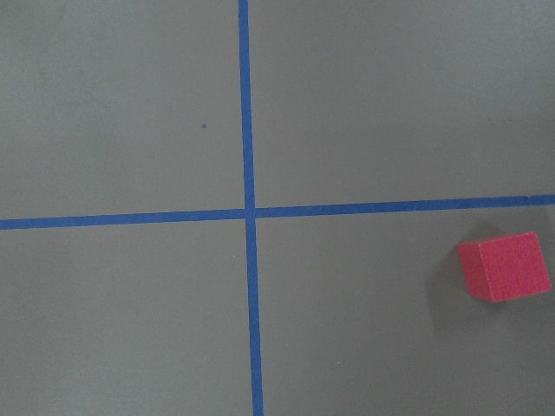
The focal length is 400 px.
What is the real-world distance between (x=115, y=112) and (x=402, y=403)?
0.397 m

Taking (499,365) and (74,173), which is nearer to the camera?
(499,365)

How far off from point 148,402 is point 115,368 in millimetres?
46

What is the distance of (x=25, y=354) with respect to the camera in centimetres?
39.7

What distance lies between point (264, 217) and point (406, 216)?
0.135 m

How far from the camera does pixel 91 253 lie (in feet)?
1.309

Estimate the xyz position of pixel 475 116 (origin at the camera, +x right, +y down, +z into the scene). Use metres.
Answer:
(0.189, -0.089, 0.385)

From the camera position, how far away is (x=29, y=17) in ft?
1.366

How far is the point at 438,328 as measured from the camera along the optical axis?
1.237ft

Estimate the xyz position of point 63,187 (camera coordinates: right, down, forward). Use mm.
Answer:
(-215, -22, 404)

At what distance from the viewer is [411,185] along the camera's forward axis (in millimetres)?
385

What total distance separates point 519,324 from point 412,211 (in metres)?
0.143

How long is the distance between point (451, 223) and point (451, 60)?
15.8cm

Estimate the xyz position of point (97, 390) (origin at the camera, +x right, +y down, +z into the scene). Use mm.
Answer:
(-175, 176, 391)

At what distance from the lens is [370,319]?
0.381 metres

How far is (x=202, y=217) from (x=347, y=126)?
0.548 feet

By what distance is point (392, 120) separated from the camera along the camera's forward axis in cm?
38.9

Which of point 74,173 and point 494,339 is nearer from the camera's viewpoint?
point 494,339

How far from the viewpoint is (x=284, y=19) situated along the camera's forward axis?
40.0cm

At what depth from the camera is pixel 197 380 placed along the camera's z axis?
0.387m
